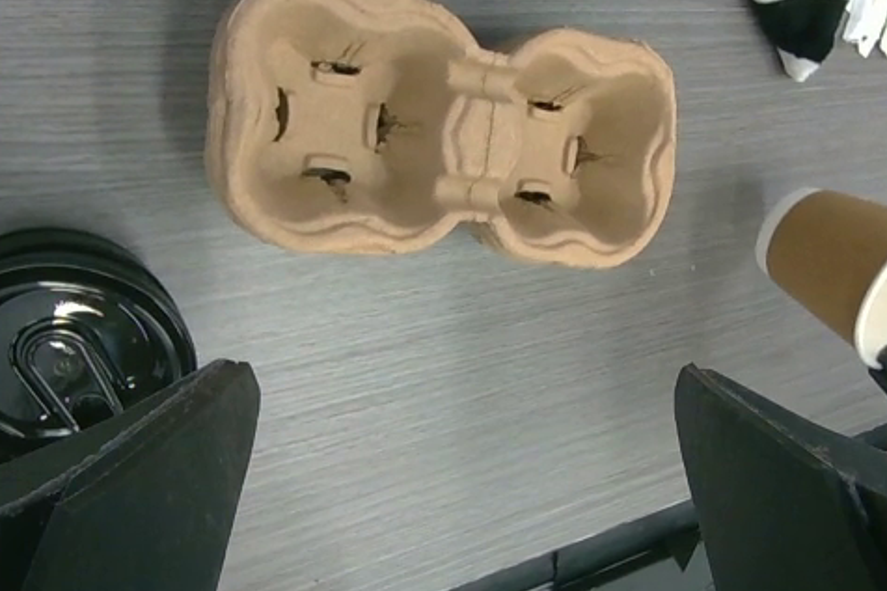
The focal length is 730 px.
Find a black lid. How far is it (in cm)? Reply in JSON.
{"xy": [45, 330], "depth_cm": 25.5}
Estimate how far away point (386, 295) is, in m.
0.38
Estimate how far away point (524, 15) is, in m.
0.38
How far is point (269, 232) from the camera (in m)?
0.27
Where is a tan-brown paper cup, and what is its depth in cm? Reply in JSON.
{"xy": [886, 274], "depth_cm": 36.8}
